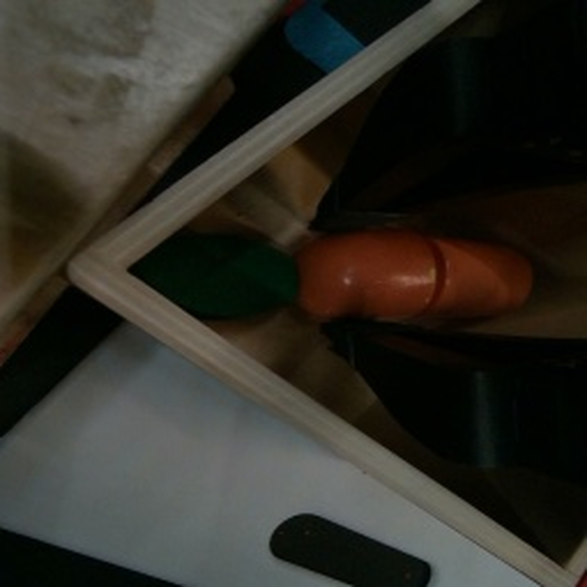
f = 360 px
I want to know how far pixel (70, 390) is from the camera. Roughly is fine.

about 0.14 meters

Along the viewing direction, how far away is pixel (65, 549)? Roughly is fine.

about 0.14 meters

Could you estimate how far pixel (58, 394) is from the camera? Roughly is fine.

about 0.13 meters

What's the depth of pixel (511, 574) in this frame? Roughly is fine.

about 0.20 meters

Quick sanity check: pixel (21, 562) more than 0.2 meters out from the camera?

nope

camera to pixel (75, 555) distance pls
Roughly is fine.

about 0.14 meters

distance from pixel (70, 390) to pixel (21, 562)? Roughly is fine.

about 0.06 meters

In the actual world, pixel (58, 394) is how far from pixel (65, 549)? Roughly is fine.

about 0.06 meters

